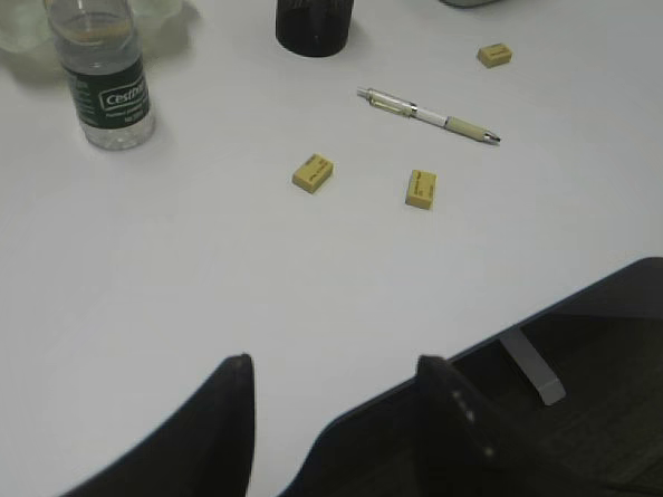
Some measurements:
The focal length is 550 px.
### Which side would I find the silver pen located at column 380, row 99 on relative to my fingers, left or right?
Right

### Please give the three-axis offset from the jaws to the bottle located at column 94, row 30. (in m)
Left: 0.158 metres; up: 0.078 metres; forward: 0.301 metres

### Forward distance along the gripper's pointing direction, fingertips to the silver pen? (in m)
0.441 metres

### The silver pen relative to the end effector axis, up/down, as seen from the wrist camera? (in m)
Up: 0.018 metres

